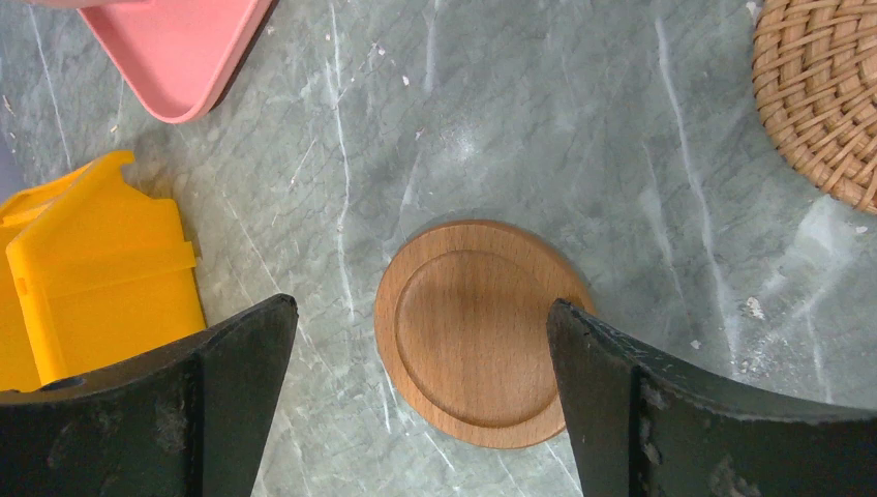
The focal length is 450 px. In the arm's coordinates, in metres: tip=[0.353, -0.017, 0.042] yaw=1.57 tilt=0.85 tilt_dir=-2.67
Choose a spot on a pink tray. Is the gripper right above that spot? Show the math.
Pink tray: pixel (175, 41)
Going straight down, the gripper lands at: (449, 289)
Offset right in the image: about -0.155 m
Offset up in the image: about 0.108 m
Image right, in the arm's axes = (cos(yaw), sin(yaw)) = (cos(1.57), sin(1.57)) = (0.001, 1.000)
Image up, in the arm's axes = (-sin(yaw), cos(yaw)) = (-1.000, 0.001)
Move = offset right * image right + offset up * image up = -0.155 * (0.001, 1.000) + 0.108 * (-1.000, 0.001) = (-0.108, -0.155) m
New position = tip + move = (0.353, -0.017) + (-0.108, -0.155) = (0.245, -0.172) m
Length of the move = sqrt((-0.108)^2 + (-0.155)^2) = 0.189 m
Lined up (within 0.02 m)? 0.189 >= 0.02, so no
